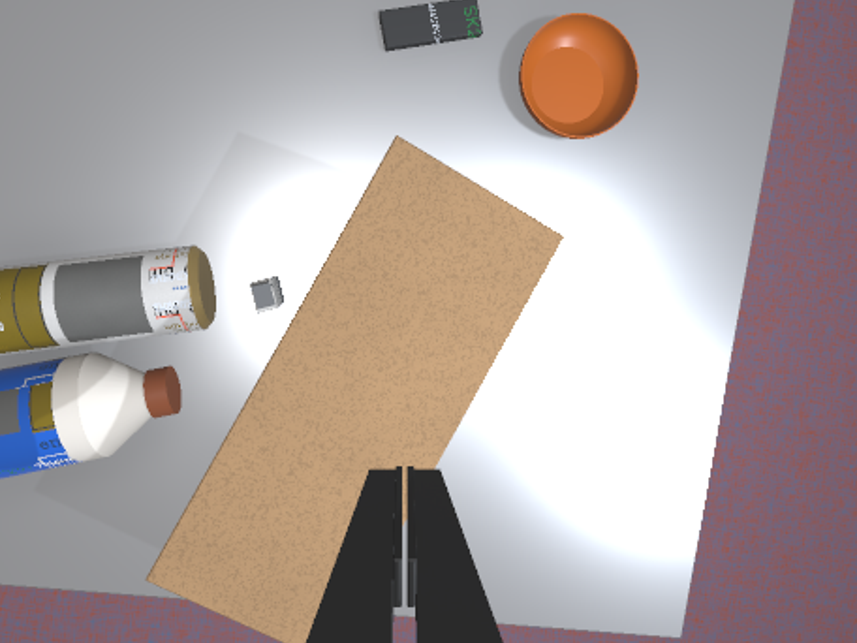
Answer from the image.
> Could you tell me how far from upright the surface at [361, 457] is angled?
90 deg.
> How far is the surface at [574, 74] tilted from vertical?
90 deg.
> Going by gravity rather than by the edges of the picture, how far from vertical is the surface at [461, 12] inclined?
90 deg.
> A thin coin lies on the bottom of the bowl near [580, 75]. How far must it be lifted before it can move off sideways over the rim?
1 in.
